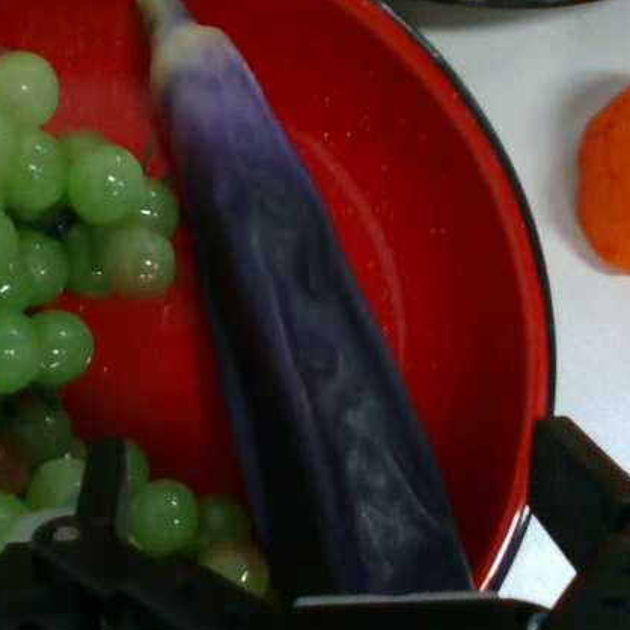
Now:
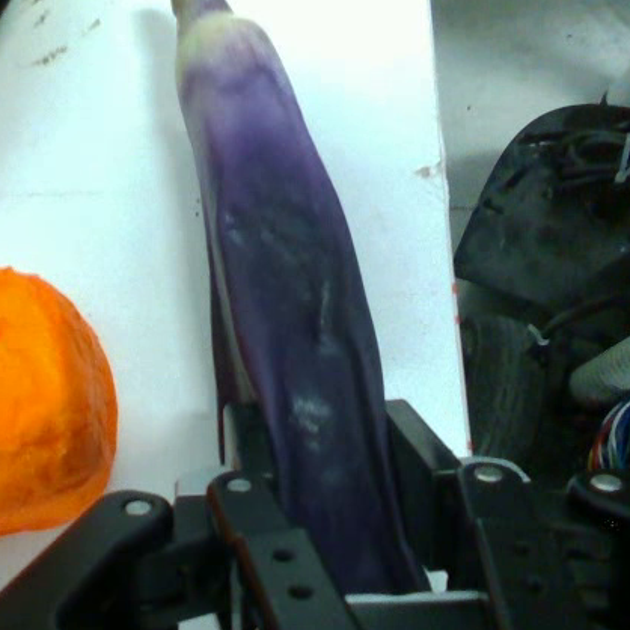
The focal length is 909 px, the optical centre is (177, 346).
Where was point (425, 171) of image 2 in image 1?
out of view
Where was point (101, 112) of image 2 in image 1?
out of view
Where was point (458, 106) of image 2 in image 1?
out of view
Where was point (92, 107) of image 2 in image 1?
out of view
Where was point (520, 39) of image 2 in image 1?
out of view
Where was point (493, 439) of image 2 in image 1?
out of view
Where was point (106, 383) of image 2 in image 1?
out of view
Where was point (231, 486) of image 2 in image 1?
on the gripper
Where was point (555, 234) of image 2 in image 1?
out of view
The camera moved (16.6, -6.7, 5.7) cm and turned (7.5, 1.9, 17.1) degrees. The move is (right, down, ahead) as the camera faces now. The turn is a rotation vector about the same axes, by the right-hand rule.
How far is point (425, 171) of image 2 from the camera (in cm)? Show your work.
Match in image 1: out of view, so can't triangulate
Depth by eye ≈ 23.9 cm
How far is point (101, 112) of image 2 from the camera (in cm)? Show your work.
Match in image 1: out of view, so can't triangulate
Depth by eye ≈ 24.3 cm
